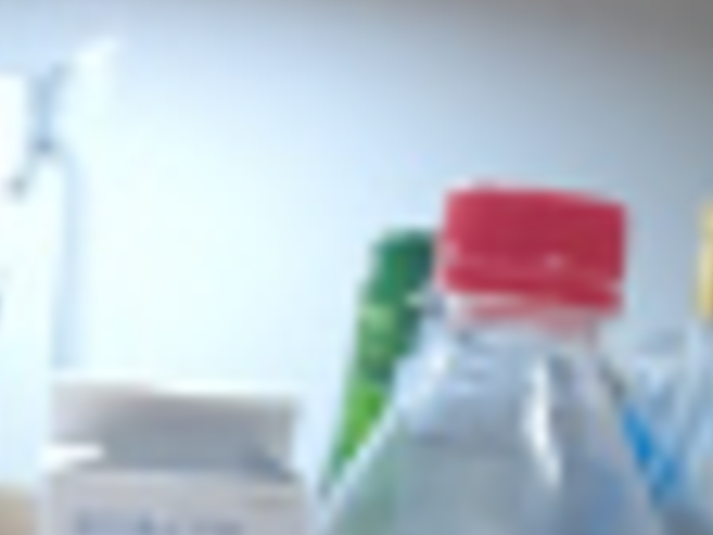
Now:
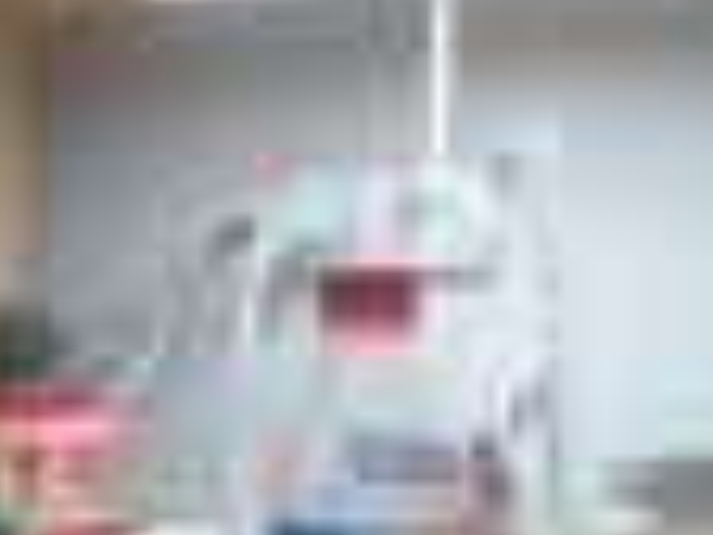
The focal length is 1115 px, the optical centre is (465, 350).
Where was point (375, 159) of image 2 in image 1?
out of view
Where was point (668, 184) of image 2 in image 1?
[214, 113]
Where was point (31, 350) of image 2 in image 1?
out of view
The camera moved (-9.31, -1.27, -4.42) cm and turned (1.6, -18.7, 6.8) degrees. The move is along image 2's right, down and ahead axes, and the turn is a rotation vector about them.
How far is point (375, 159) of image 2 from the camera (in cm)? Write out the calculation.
Same point in image 1: out of view, so can't triangulate
Depth ≈ 84.7 cm
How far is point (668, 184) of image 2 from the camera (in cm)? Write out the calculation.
Same point in image 1: (214, 113)
Lens distortion: too large to triangulate
Depth ≈ 81.3 cm
